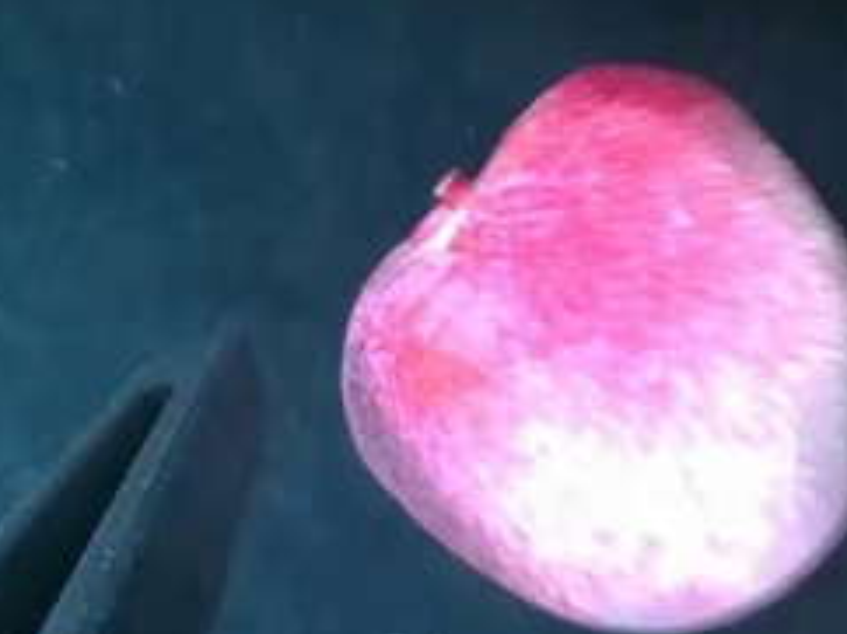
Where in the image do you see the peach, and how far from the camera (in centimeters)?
(621, 348), 12.1 centimetres

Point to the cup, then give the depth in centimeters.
Cup not visible.

